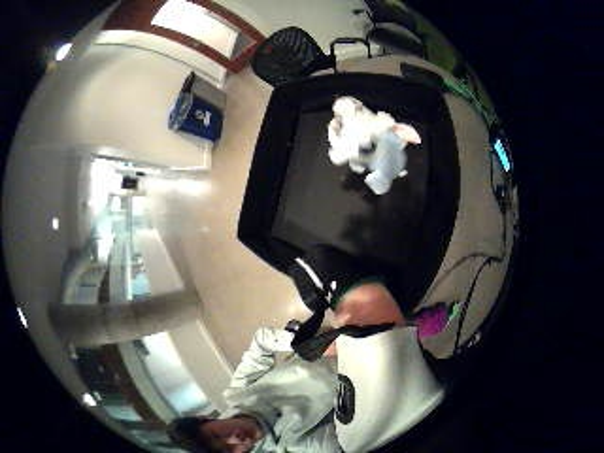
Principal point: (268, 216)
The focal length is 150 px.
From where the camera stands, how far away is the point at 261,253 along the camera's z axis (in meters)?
0.285

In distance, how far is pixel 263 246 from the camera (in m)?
0.329

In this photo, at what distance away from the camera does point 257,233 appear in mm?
367

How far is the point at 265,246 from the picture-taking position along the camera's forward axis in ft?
1.091
